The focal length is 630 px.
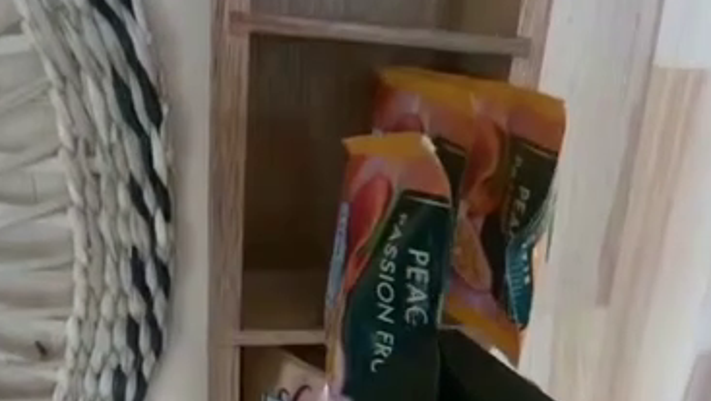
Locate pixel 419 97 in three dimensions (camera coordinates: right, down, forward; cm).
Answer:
(1.6, -2.5, 15.5)

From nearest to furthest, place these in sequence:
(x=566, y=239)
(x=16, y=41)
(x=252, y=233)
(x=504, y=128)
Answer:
1. (x=504, y=128)
2. (x=16, y=41)
3. (x=252, y=233)
4. (x=566, y=239)

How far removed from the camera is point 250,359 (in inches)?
6.90

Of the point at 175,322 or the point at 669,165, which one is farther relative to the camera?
the point at 669,165

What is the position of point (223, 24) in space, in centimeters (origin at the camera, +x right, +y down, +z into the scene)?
(-2.9, -3.9, 14.2)

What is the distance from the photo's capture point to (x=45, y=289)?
190 millimetres

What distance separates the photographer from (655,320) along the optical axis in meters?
0.25

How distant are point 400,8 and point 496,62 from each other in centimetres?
4.2

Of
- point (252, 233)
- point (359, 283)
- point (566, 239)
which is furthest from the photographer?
point (566, 239)

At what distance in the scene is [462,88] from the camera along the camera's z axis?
0.15 metres

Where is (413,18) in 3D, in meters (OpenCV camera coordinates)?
(0.018, -0.054, 0.191)

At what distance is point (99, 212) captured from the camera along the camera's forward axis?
186 mm

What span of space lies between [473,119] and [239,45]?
0.06 m

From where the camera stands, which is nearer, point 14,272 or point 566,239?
point 14,272

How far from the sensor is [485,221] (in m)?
0.14

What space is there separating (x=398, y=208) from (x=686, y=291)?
0.19m

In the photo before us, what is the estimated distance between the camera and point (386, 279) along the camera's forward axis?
0.376 ft

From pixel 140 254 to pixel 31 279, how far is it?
0.105 ft

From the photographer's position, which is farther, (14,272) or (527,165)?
(14,272)

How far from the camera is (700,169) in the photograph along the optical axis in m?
0.23

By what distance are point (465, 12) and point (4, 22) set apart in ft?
0.42

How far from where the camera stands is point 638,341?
0.827ft

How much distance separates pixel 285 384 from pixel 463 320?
6.0 cm
